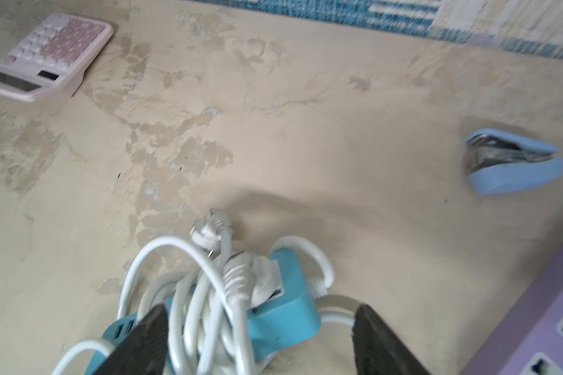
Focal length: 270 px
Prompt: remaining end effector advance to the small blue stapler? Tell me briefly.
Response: 0.128 meters.

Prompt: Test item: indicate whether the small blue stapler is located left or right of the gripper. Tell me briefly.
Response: Right, I think.

